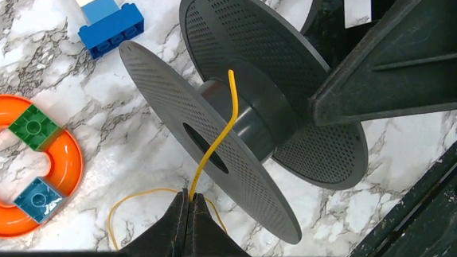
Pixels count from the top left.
In 'from the camera, the blue brick at pixel (40, 199) is on the ___ of the black perforated spool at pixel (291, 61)', which option is incorrect, left or right?
Answer:
right
Leave the leftmost of the two items and take the other. Which one gets taken, the blue brick at pixel (40, 199) or the black perforated spool?
Answer:
the black perforated spool
Measuring sideways from the marble, which edge of the frame, left or right, could a ruler reach only in the longest distance?
Answer:
right
If a function returns true when its first argument is farther from the camera, does `check(the marble, the black perforated spool)` return true?
Answer:
yes
For the blue brick at pixel (40, 199) and the black perforated spool to be equally far from the camera by moving only the black perforated spool, should the black perforated spool go toward the camera or away from the camera?
Answer:
away from the camera
